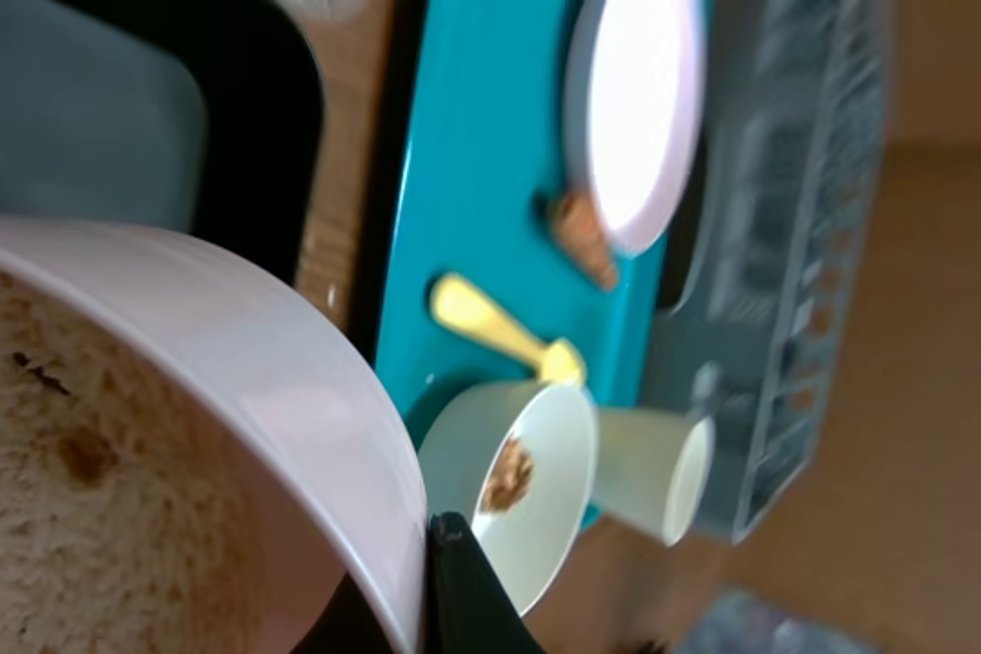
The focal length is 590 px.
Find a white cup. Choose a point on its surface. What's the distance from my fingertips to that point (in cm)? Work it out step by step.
Where the fingertips would meet: at (415, 537), depth: about 9.5 cm
White cup: at (656, 453), depth: about 33.8 cm
Ahead = object depth - fingertip depth = 33.8 - 9.5 = 24.3 cm
Right of the fingertips: about 13.6 cm
Down from the fingertips: about 3.8 cm
Total distance = sqrt(ahead^2 + right^2 + down^2) = sqrt(24.3^2 + 13.6^2 + 3.8^2) = 28.1 cm
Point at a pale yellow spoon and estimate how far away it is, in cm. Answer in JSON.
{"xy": [465, 309], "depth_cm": 26.6}
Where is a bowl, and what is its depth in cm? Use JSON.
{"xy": [515, 547], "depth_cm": 31.7}
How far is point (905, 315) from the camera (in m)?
0.910
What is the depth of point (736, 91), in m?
0.449
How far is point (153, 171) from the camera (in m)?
0.162
